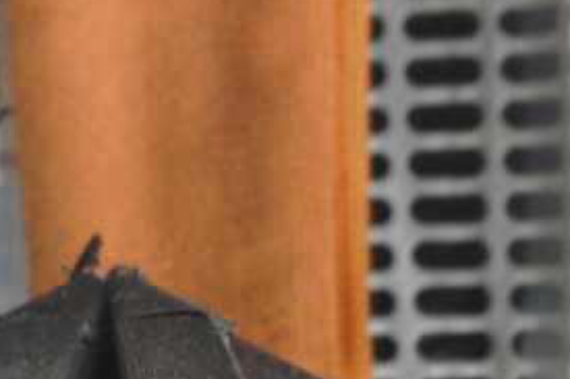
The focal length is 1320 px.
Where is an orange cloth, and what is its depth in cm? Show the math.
Position in the image: (181, 67)
Edges: (5, 79), (368, 78)
Apparent size = √((368 − 5)² + (79 − 78)²) = 363 px
True size ≈ 9.1 cm
Depth = focal length × true size / apparent size = 1320 × 9.1 / 363 = 33.1 cm
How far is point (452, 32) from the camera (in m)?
0.427
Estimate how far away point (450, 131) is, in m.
0.422
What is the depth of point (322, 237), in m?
0.308
